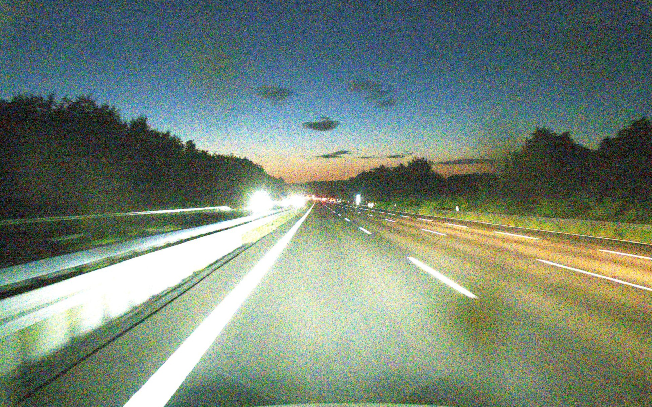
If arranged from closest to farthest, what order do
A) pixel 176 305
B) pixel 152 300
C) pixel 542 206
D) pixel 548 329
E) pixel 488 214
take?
pixel 548 329
pixel 176 305
pixel 152 300
pixel 542 206
pixel 488 214

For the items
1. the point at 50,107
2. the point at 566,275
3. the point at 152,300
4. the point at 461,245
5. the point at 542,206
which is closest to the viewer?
the point at 152,300

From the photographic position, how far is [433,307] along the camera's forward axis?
811 cm

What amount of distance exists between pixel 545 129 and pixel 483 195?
8.80 m

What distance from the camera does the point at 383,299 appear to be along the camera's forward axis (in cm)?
886

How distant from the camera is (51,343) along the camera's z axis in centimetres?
567

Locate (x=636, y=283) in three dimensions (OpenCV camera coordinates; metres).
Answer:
(6.17, 1.61, 11.08)

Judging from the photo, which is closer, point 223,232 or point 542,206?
point 223,232

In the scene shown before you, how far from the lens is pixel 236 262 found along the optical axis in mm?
13721

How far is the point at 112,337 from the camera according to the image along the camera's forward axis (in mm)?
6403

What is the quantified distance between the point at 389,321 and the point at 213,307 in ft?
8.38

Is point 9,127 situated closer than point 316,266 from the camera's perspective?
No

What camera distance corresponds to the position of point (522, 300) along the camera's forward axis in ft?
29.1

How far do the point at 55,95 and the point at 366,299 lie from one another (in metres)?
72.0

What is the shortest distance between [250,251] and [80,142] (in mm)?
57092

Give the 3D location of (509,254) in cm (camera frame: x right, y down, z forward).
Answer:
(551, 161, 1699)

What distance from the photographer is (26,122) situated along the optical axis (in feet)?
189

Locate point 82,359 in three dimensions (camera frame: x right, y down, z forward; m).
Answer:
(-2.49, 1.52, 5.48)

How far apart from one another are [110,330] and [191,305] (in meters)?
1.48

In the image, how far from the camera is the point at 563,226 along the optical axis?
33533mm

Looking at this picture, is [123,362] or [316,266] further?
[316,266]

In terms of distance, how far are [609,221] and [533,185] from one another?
981 cm

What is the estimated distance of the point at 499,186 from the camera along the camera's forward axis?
58.6m
